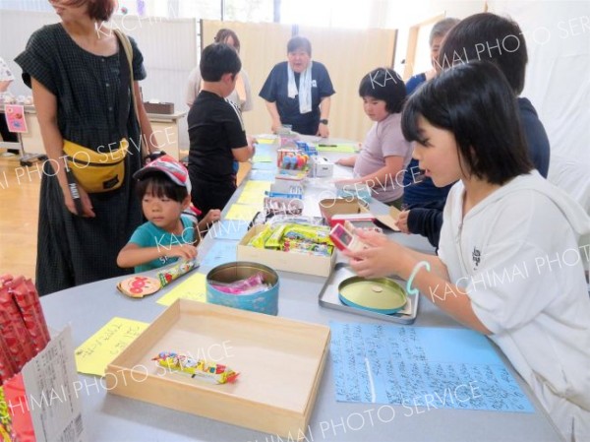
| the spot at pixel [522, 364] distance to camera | 34 inches |
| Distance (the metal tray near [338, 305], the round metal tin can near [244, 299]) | 7 inches |
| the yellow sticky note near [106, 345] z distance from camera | 33 inches |
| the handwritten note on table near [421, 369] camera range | 33 inches |
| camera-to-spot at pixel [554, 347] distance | 34 inches |
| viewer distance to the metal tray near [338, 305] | 38 inches |
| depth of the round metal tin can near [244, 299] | 35 inches |
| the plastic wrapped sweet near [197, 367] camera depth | 31 inches |
